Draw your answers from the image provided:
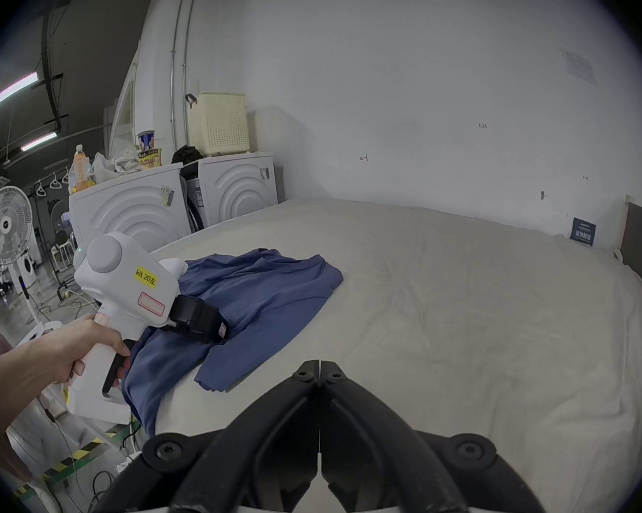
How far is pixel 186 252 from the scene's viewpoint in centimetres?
63.5

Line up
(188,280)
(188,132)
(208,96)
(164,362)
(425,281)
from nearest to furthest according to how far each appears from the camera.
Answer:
(164,362) → (425,281) → (188,280) → (208,96) → (188,132)

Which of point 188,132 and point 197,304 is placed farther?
point 188,132

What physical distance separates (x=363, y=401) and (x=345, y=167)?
4.318 ft

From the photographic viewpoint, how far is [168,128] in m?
1.364

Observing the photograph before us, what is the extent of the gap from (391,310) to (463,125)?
1033 mm

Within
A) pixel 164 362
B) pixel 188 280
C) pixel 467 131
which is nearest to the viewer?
pixel 164 362

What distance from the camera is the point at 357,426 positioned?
0.058 m

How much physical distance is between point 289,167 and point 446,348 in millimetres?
1504

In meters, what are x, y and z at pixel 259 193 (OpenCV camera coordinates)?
(-0.388, -0.405, 1.314)

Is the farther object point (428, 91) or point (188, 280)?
point (428, 91)

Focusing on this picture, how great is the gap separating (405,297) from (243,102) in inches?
65.95

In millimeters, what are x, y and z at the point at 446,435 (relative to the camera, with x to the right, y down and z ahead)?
(121, 168, 136)

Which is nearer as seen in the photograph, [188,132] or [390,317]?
[390,317]

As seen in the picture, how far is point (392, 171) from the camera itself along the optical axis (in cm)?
108.8

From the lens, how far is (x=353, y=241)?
0.585m

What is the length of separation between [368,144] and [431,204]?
0.476m

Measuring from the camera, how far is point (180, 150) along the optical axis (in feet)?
3.614

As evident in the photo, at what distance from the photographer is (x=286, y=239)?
0.640 metres

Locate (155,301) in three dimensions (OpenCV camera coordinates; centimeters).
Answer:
(-18.3, 4.8, 19.1)

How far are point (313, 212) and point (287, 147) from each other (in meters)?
0.788

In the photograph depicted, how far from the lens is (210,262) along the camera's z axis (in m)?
0.500

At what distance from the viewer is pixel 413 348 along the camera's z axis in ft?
0.802
